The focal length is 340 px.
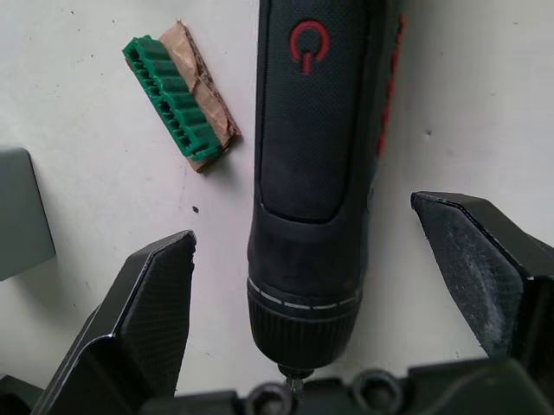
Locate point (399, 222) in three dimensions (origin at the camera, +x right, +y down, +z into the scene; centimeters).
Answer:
(3.9, 0.6, 10.7)

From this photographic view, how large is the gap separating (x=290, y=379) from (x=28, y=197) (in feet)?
0.547

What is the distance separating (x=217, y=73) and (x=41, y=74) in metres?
0.098

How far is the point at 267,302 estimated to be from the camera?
0.321 ft

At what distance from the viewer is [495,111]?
0.295ft

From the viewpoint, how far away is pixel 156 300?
0.077 m

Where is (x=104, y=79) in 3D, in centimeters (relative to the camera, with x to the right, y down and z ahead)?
(-7.2, -5.2, 14.0)

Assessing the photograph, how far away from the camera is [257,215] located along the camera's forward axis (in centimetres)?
9.5

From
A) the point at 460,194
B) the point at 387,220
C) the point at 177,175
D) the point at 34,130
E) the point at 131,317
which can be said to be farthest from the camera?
the point at 34,130

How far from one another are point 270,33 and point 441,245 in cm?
6.8

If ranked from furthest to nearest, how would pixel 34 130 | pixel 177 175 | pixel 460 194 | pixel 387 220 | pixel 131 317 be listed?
pixel 34 130, pixel 177 175, pixel 387 220, pixel 460 194, pixel 131 317

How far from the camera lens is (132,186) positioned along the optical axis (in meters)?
0.151

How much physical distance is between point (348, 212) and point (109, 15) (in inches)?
4.69

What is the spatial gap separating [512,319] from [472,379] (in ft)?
0.077

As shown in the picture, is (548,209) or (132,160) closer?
(548,209)

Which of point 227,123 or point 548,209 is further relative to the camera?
point 227,123

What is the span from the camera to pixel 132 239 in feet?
0.531

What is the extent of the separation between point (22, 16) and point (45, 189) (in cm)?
8.2

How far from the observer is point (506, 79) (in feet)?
0.286

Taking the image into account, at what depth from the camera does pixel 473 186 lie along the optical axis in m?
0.097

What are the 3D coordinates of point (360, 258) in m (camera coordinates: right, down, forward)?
(0.023, 0.015, 0.093)

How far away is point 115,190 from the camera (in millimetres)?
157
